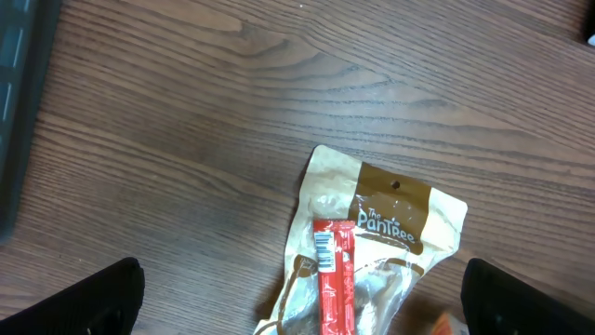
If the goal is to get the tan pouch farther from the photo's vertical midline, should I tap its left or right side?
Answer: Left
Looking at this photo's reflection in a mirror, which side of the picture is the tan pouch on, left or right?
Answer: Left
